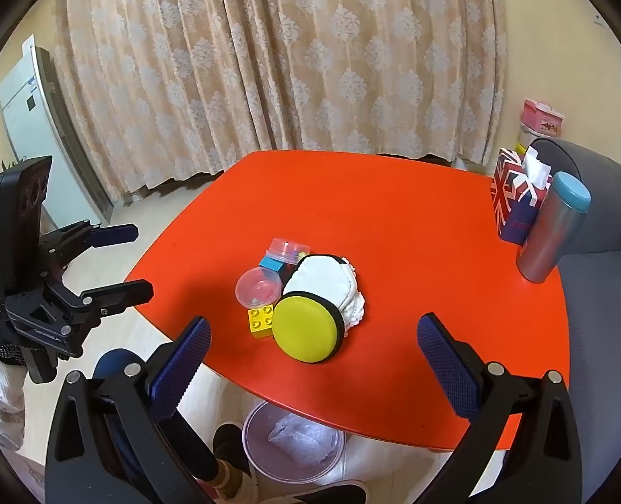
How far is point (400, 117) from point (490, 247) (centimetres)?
Approximately 98.8 cm.
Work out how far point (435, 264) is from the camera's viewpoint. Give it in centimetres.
Approximately 31.2 cm.
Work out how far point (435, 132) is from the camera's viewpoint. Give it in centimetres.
Approximately 105.7 cm.
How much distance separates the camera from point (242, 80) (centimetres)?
Approximately 93.6 cm.
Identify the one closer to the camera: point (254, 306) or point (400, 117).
Point (254, 306).
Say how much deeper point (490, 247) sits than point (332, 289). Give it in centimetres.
Approximately 5.3 cm.
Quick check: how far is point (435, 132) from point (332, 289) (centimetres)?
Approximately 120.8 cm.
